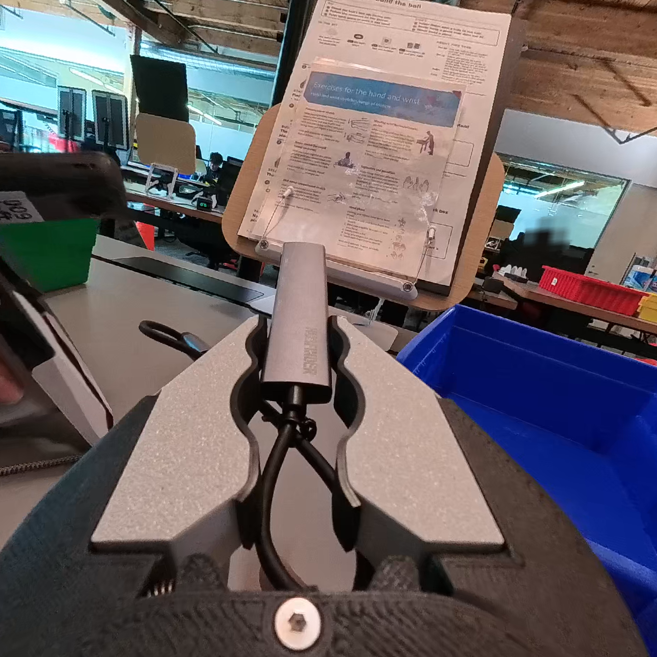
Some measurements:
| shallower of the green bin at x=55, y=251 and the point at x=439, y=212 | green bin at x=55, y=251 |
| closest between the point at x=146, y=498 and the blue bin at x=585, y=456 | point at x=146, y=498 |
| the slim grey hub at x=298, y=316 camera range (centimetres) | 14.0 |
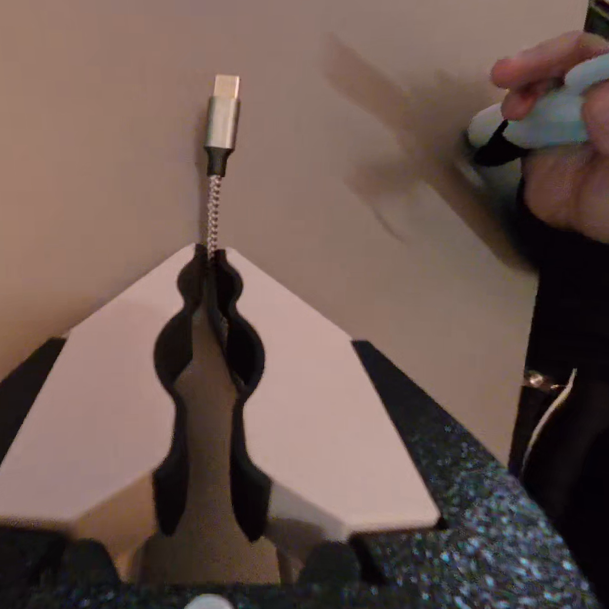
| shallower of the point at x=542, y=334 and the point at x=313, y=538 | point at x=313, y=538 |
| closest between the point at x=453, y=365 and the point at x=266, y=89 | point at x=266, y=89 |
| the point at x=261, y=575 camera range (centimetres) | 15.4 |
